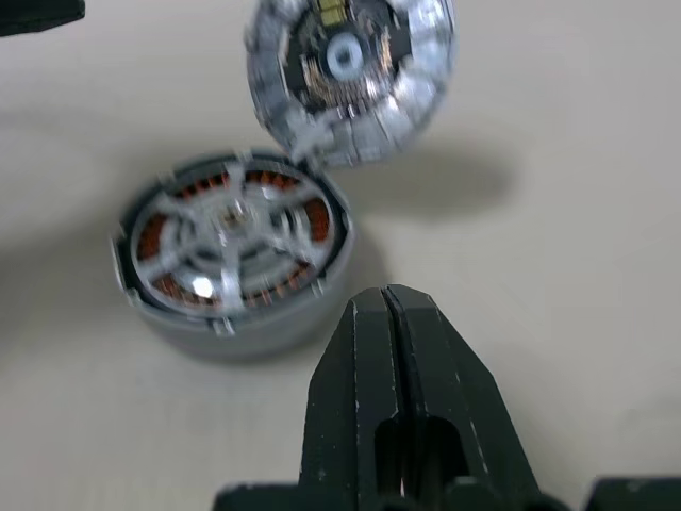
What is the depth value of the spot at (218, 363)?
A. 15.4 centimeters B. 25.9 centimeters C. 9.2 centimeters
A
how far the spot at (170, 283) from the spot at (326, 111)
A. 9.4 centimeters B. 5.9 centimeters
A
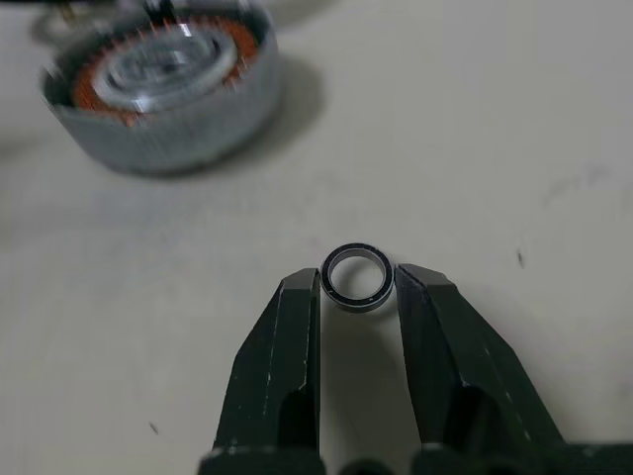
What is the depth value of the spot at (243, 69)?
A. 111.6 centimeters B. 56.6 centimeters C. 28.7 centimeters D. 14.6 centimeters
D
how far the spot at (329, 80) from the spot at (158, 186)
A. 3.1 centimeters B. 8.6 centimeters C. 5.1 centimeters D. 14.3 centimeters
B
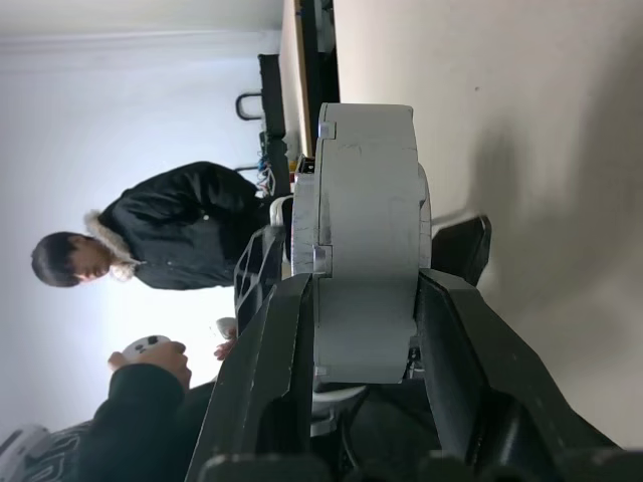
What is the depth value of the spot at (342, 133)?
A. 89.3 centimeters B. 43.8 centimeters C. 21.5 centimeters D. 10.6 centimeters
D
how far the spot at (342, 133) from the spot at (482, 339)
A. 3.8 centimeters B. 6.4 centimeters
B
